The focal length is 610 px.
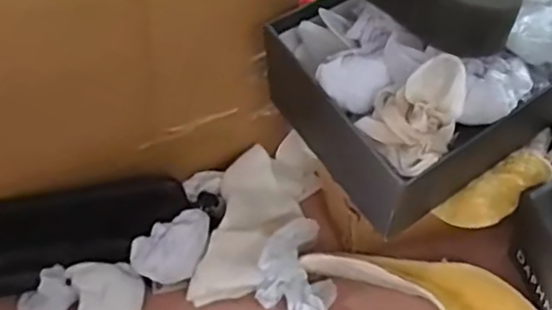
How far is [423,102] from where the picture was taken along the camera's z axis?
1.218 ft

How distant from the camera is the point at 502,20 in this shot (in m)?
0.335

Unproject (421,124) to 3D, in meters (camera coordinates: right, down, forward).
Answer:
(0.089, -0.019, 0.367)

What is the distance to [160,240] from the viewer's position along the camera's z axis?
1.734 feet

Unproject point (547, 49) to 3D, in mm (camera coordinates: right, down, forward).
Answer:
(179, -71, 377)

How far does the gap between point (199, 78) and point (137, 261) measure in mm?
156

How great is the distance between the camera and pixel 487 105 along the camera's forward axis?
1.216ft

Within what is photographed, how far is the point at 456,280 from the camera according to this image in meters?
0.505

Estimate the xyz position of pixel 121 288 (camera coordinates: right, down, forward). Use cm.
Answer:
(-11.9, 10.8, 53.8)

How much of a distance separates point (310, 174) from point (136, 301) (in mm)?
191

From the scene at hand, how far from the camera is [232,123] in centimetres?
55.6

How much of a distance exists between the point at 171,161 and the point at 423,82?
278mm

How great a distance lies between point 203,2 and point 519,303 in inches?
13.63

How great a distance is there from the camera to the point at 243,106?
54.5cm

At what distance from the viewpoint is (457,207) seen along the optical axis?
17.72 inches

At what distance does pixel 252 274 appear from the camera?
50.6 centimetres

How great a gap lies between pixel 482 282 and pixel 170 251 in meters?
0.258
